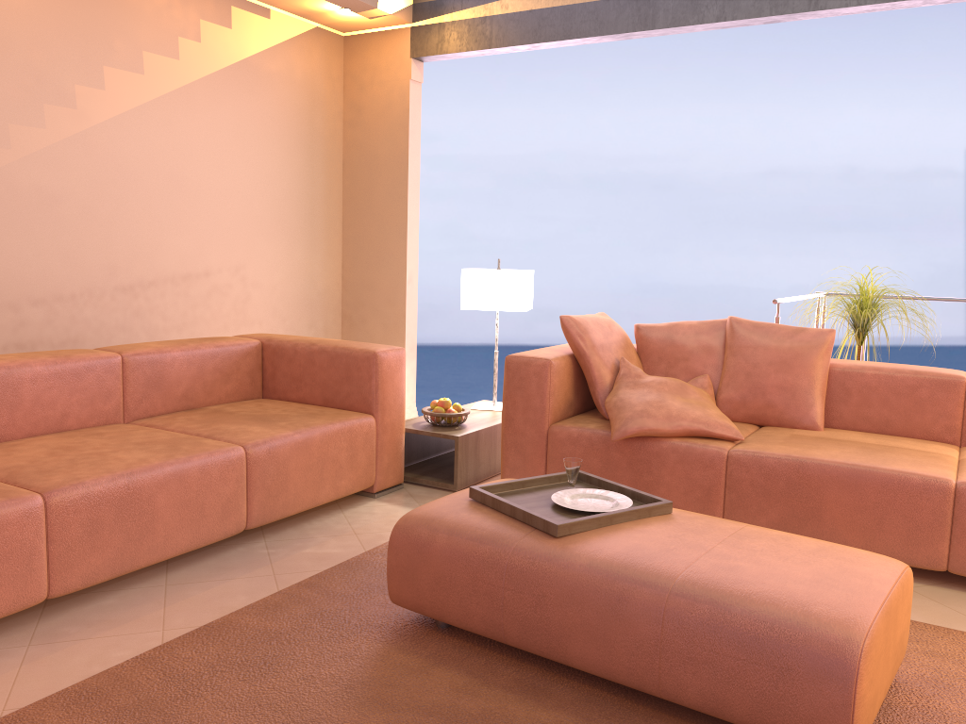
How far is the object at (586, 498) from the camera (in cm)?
247.5
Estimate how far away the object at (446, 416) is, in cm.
404.4
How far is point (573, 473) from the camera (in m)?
2.630
